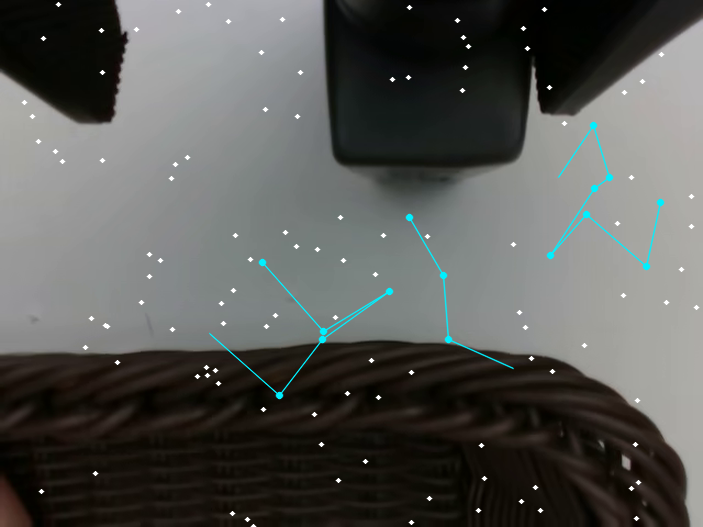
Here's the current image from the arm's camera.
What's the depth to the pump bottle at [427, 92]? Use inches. roughly 3.9 inches
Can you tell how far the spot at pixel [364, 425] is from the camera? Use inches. roughly 4.2 inches
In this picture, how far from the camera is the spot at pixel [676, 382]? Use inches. roughly 6.6 inches
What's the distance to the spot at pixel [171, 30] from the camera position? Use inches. roughly 6.7 inches
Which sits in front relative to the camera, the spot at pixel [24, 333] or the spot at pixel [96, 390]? the spot at pixel [96, 390]
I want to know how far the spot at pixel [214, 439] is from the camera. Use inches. roughly 7.3 inches
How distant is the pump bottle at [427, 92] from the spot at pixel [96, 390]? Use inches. roughly 3.5 inches
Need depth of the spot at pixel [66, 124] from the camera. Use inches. roughly 6.9 inches
